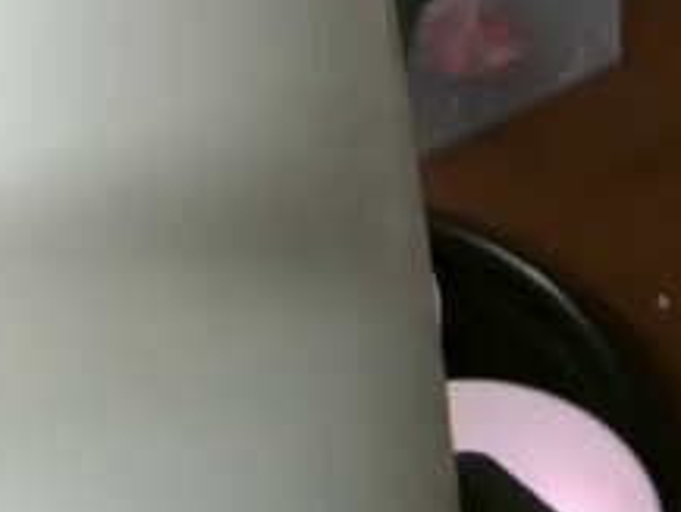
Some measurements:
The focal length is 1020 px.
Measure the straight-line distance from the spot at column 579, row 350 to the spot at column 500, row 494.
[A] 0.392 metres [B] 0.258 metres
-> [A]
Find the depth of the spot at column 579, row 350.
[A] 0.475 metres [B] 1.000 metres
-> [A]
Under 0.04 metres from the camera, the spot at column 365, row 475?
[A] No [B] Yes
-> [A]
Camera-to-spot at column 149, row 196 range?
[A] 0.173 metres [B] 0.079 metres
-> [B]
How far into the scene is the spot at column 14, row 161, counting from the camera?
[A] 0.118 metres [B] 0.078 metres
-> [B]
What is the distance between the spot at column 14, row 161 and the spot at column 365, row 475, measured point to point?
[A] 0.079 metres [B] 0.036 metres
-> [B]
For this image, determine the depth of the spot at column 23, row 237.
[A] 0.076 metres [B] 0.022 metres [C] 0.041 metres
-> [A]
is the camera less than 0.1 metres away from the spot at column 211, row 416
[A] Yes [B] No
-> [A]
